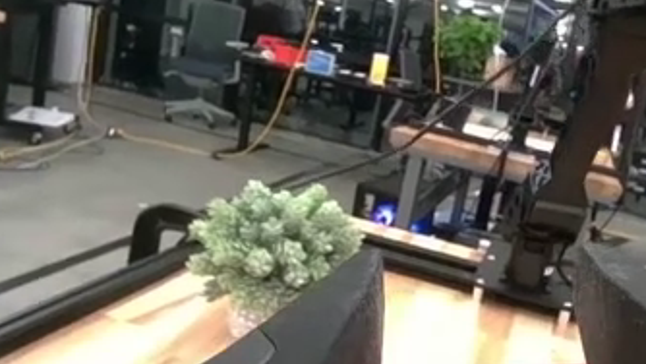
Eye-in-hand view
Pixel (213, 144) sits 481 centimeters from the camera.
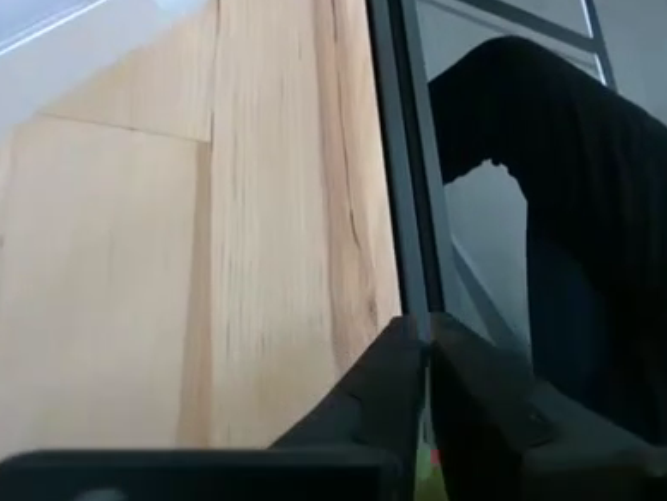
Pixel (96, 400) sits 12 centimeters from the camera.
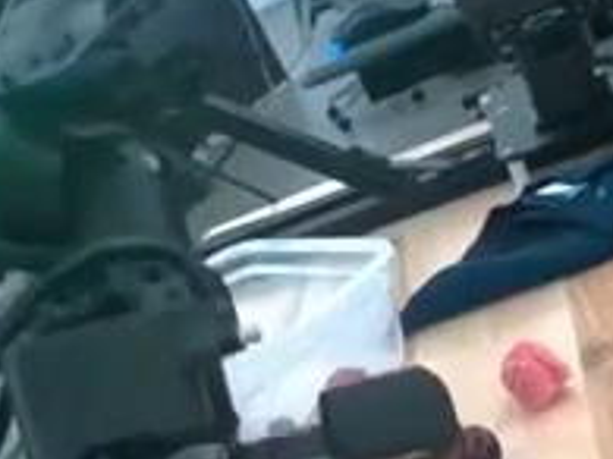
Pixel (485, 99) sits 85 centimeters from the camera.
